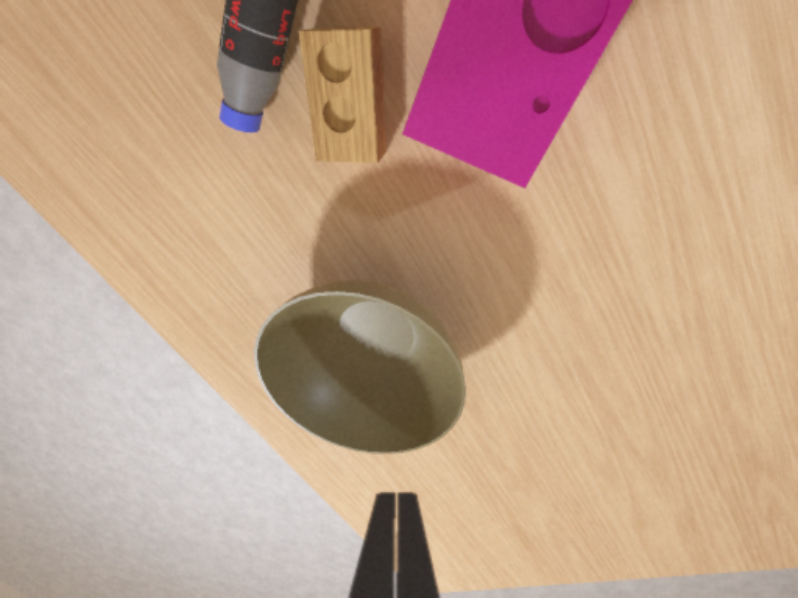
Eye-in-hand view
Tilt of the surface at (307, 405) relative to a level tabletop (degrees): 71
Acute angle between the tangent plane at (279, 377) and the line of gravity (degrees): 17
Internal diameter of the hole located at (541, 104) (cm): 1.0
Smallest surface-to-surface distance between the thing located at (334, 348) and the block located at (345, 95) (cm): 9.4
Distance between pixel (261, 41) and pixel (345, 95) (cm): 6.2
